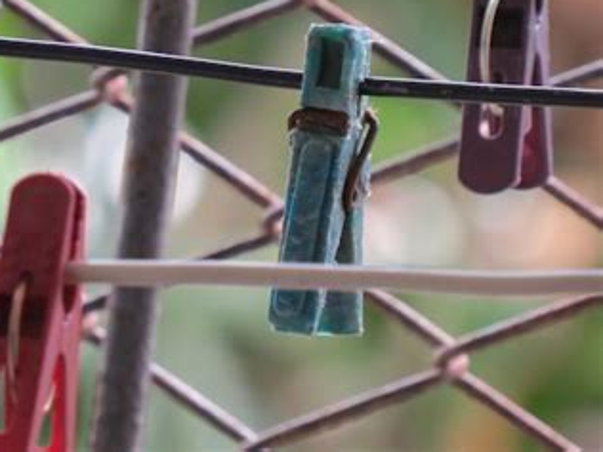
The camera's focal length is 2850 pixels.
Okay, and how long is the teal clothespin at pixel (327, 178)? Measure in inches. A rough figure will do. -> 2
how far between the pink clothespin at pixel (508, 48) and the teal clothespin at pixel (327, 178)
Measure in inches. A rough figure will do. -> 2
